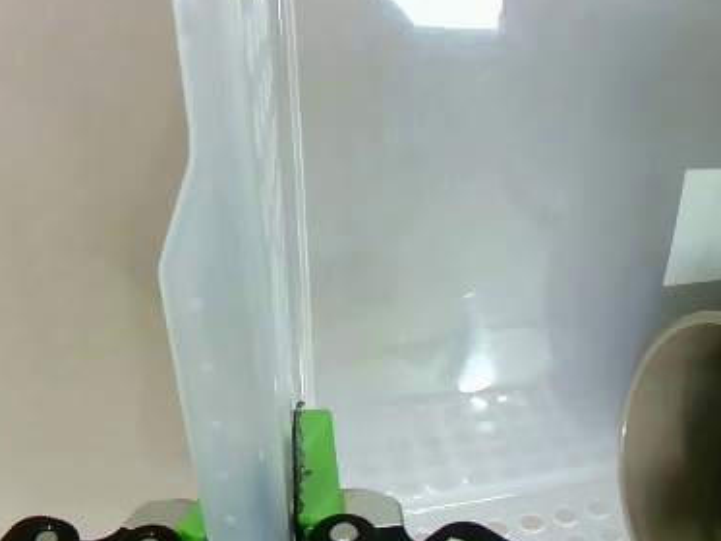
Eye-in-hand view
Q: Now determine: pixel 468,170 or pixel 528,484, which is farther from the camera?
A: pixel 528,484
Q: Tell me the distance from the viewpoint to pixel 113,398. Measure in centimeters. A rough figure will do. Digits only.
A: 22
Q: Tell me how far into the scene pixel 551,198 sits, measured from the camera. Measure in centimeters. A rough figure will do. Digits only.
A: 19
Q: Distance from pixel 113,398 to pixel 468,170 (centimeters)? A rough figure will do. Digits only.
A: 14
